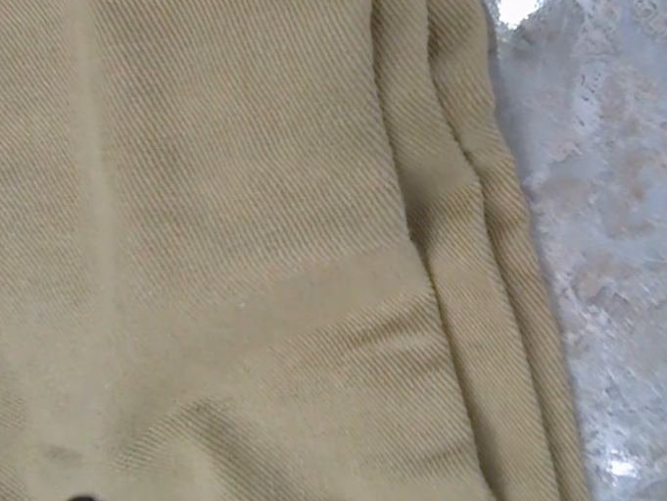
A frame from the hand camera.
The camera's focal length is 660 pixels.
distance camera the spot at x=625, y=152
6.0 in

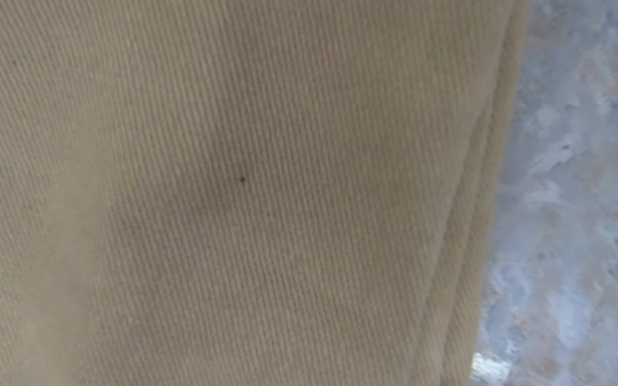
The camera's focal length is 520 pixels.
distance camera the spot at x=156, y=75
4.5 in

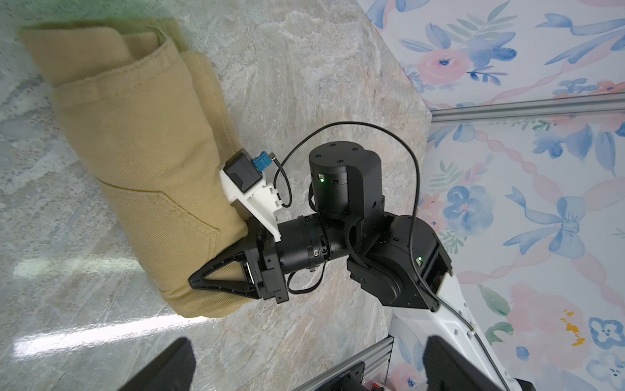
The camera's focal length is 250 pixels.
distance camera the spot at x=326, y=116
17.5 in

